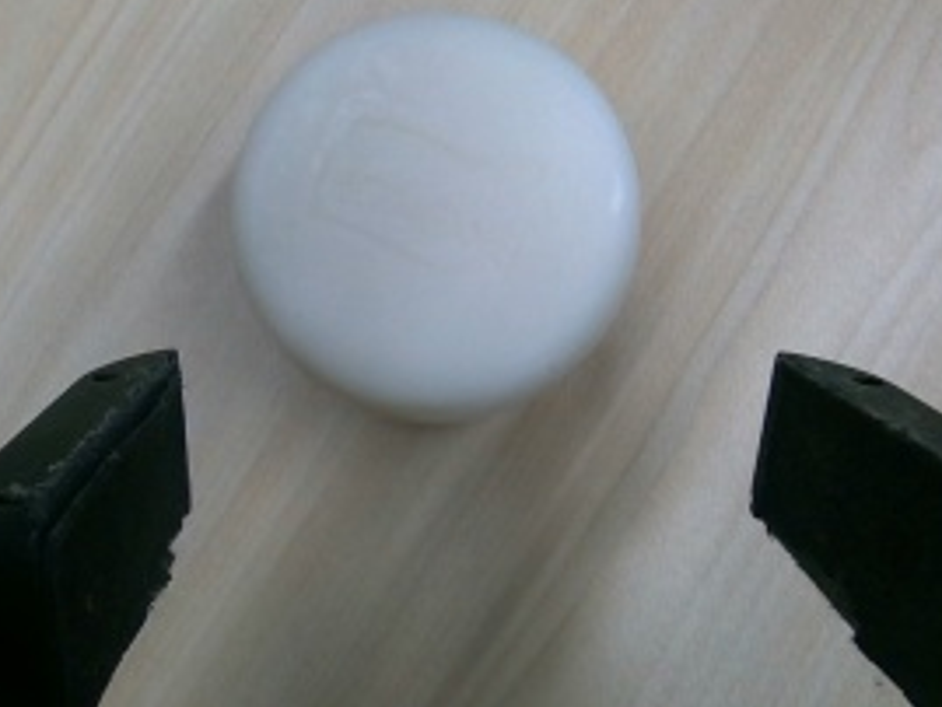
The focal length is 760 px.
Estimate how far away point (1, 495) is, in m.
0.064
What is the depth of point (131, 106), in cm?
15.5
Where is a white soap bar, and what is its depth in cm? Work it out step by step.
Pixel: (435, 211)
Edge pixels: (295, 71), (580, 356)
Apparent span = √((580 − 295)² + (356 − 71)²) = 403 px
Real span ≈ 6.2 cm
Distance = focal length × real span ÷ apparent span = 760 × 6.2 ÷ 403 = 11.7 cm
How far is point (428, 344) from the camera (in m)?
0.111
